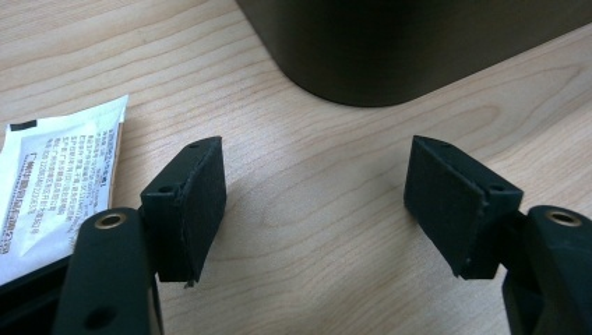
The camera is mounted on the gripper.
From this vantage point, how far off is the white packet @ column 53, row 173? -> 10.7 centimetres
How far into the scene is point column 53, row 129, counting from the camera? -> 11.4 centimetres
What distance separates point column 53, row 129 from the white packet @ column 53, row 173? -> 1.9 centimetres
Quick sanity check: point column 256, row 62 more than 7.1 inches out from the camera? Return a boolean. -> false
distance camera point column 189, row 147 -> 8.9 centimetres
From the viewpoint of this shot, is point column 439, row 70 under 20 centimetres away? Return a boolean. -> true
